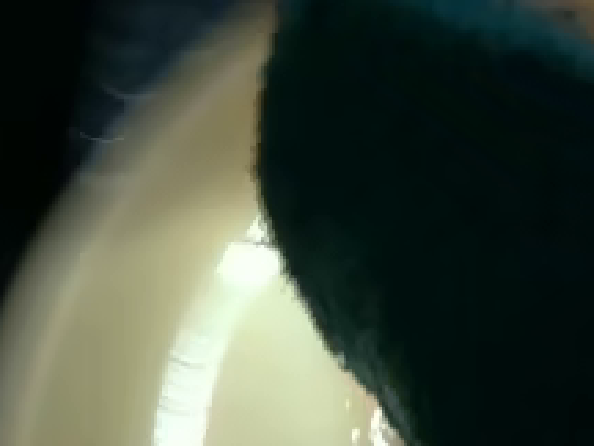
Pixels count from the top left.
The scene depth at pixel column 237, row 403 is 11.9 cm.
The actual distance between pixel column 268, row 417 and pixel column 78, row 229 is close to 3.3 cm.
Between pixel column 237, row 403 and pixel column 122, row 207, the distance is 2.8 cm.
From where the picture was taken, pixel column 122, row 207 is about 11.6 cm away.
Pixel column 185, row 50 appears at a camera distance of 10.6 cm.
In this image, the depth of pixel column 171, row 309 is roughly 11.8 cm.
Pixel column 125, row 81 and pixel column 171, row 309 are 2.8 cm apart.
